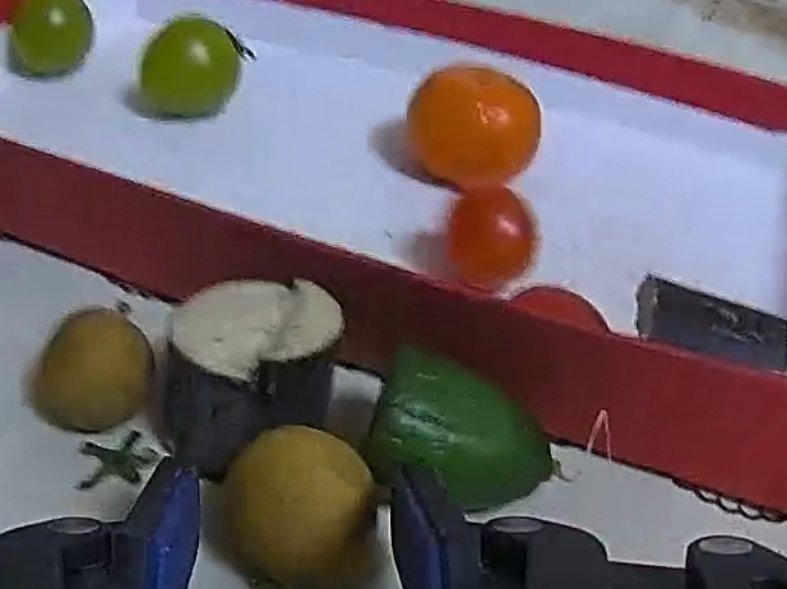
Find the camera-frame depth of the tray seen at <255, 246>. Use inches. 8.4 in
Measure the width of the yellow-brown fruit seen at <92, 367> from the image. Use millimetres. 25 mm
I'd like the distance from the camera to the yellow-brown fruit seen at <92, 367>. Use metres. 0.192 m
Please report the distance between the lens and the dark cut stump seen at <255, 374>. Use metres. 0.177 m
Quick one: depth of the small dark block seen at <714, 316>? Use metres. 0.189 m
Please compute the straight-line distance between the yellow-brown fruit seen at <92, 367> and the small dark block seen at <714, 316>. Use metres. 0.132 m
